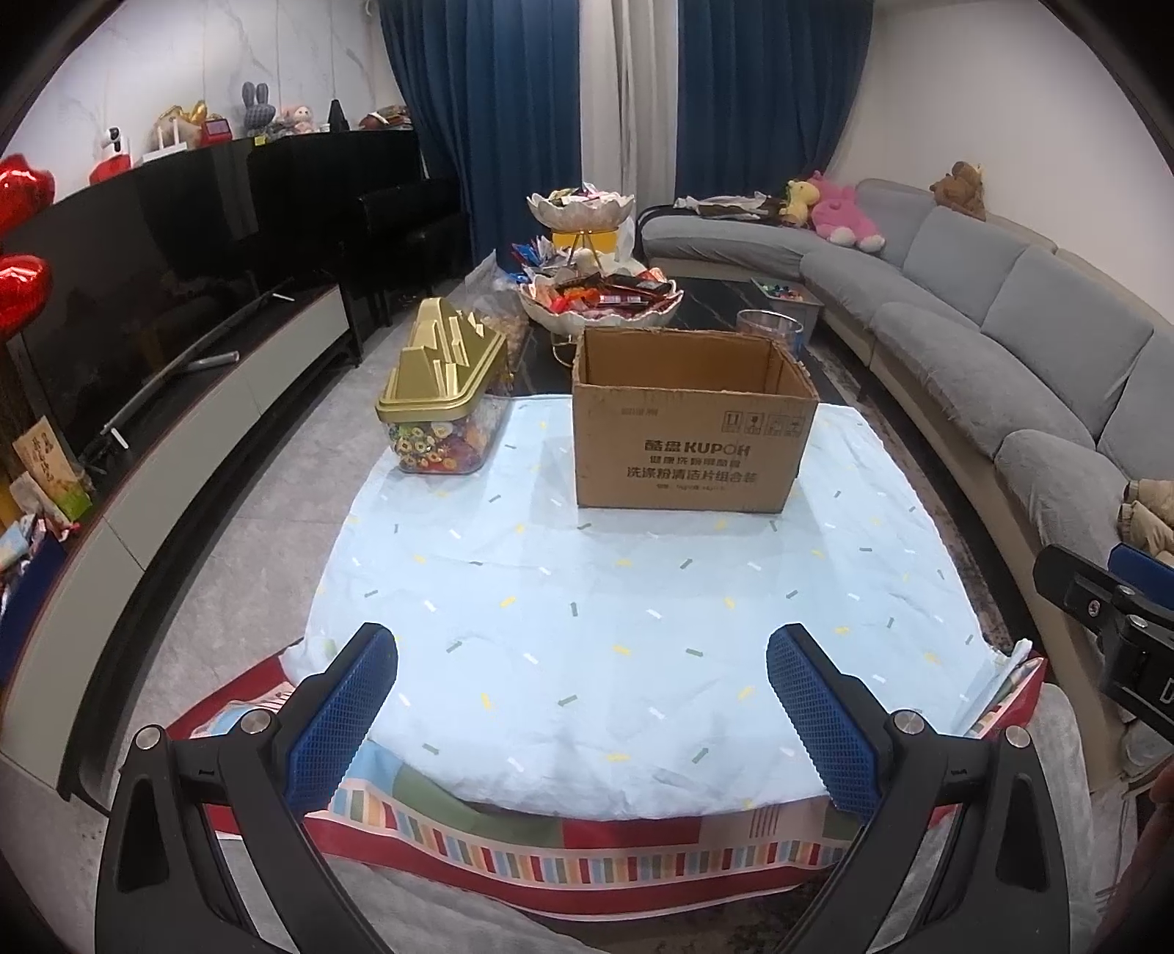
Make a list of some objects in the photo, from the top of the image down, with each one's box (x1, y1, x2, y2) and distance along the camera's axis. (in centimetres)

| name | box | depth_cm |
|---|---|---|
| pink plush toy | [809, 171, 885, 254] | 179.9 |
| plastic candy container | [376, 299, 511, 474] | 47.2 |
| clear glass cup | [735, 309, 803, 360] | 57.5 |
| brown cardboard box | [572, 328, 819, 512] | 39.9 |

